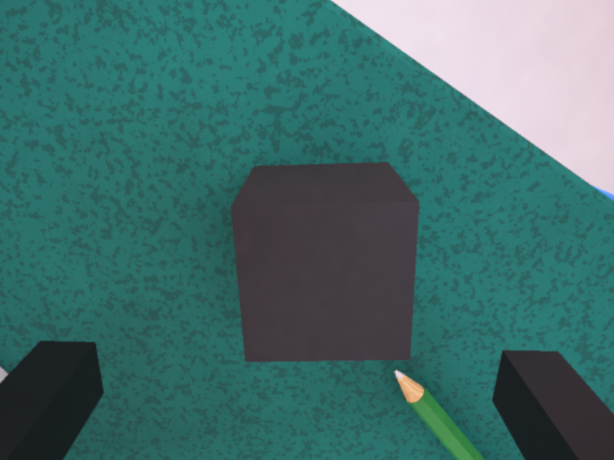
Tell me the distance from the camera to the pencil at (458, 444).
0.132 m.
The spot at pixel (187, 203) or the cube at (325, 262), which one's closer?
The cube at (325, 262).
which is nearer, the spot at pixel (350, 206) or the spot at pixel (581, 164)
The spot at pixel (350, 206).
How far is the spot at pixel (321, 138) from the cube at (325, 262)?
0.038 m.
